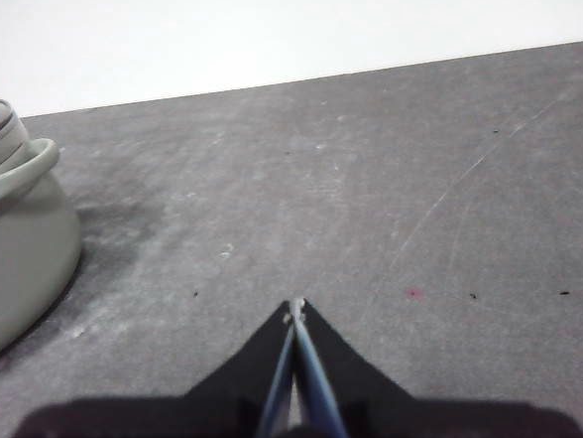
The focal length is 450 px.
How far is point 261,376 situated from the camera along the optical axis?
84 millimetres

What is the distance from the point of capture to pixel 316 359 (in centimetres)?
9.2

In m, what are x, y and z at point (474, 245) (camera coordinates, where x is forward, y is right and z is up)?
(0.322, 0.132, -0.019)

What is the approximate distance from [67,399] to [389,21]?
0.65m

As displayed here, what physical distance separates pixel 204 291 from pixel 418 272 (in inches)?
6.20

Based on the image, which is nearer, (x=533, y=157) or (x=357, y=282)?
(x=357, y=282)

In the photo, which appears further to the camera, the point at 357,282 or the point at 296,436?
the point at 357,282

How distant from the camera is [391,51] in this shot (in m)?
0.71

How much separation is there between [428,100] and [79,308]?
46.4 cm

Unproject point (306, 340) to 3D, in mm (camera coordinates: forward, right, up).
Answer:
(101, 3, -27)

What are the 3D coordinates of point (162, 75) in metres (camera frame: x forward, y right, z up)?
(0.798, -0.228, 0.252)

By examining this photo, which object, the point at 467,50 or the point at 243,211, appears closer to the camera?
the point at 243,211

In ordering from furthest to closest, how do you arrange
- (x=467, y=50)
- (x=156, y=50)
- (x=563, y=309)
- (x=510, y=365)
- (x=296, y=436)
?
(x=156, y=50), (x=467, y=50), (x=563, y=309), (x=510, y=365), (x=296, y=436)

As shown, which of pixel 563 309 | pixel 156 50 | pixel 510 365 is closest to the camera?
pixel 510 365

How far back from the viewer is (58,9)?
761 mm

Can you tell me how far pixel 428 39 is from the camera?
2.270 ft

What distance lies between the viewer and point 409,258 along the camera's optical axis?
12.73 inches

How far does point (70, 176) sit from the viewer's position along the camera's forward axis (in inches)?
22.86

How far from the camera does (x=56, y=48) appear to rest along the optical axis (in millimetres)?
801

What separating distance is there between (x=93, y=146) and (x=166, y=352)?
1.532 feet

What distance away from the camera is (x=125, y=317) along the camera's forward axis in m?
0.33

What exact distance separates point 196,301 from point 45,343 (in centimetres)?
11.0

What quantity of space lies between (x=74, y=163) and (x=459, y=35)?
0.59 meters
